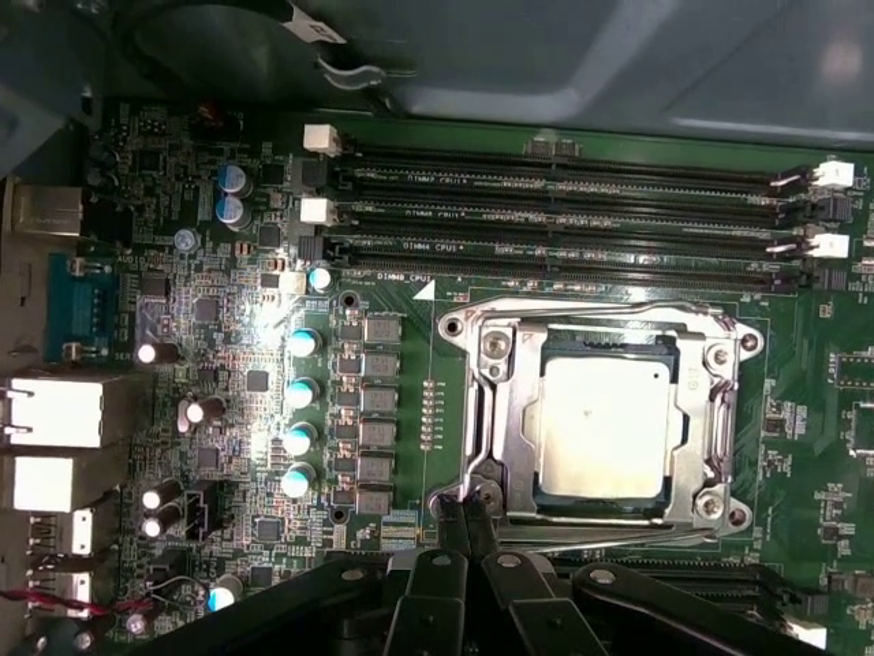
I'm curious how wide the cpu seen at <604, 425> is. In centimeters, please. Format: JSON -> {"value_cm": 4.1}
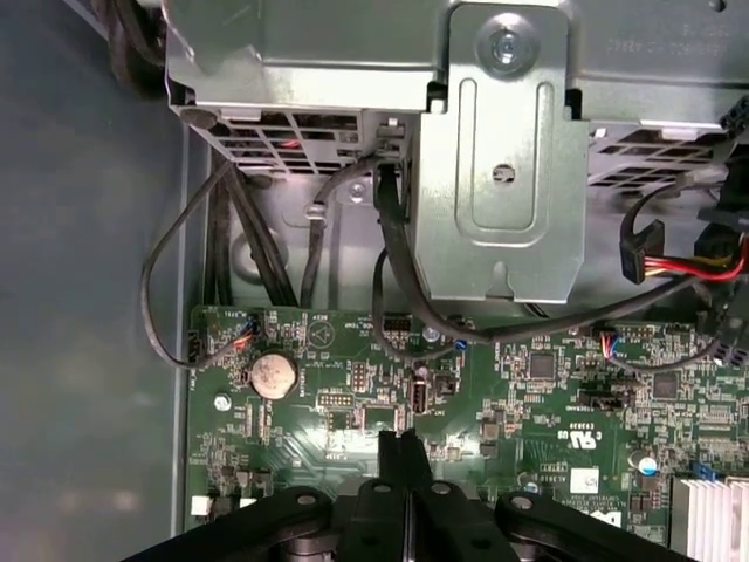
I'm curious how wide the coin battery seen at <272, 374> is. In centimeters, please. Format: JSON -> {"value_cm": 2.1}
